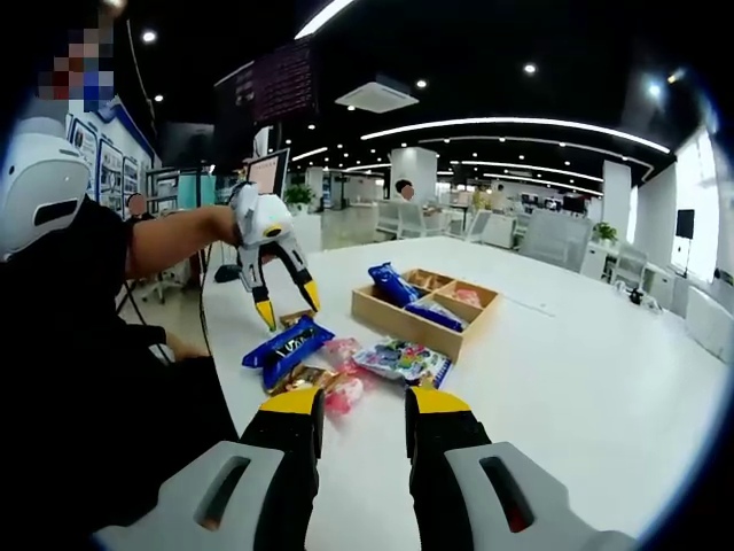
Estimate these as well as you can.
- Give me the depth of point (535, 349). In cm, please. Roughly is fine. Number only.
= 31
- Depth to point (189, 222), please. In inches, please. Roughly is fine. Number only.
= 13
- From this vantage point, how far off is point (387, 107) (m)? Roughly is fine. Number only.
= 3.03
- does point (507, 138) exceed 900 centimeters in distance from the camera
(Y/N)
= N
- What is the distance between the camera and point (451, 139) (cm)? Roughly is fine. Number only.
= 455
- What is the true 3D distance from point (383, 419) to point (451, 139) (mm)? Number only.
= 5770
